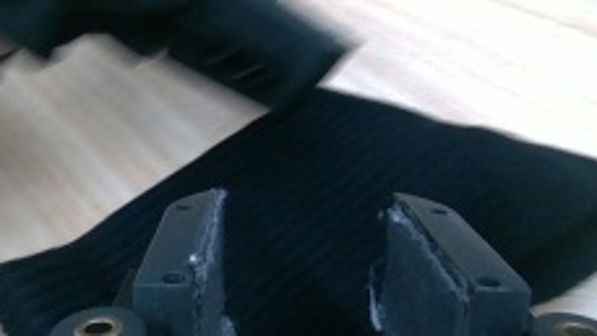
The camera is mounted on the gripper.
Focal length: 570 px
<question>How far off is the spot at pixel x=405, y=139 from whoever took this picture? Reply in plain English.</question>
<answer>Along the camera's viewing axis, the spot at pixel x=405, y=139 is 16.2 centimeters out.</answer>
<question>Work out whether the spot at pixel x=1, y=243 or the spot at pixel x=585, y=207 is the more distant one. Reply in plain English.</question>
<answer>Comparing the spot at pixel x=585, y=207 and the spot at pixel x=1, y=243, the more distant object is the spot at pixel x=1, y=243.</answer>
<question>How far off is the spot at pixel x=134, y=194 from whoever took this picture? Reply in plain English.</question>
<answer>As far as I can tell, the spot at pixel x=134, y=194 is 16.9 centimeters from the camera.</answer>
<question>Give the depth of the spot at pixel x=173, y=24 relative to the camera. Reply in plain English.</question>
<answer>From where the picture was taken, the spot at pixel x=173, y=24 is about 11.4 centimeters away.</answer>
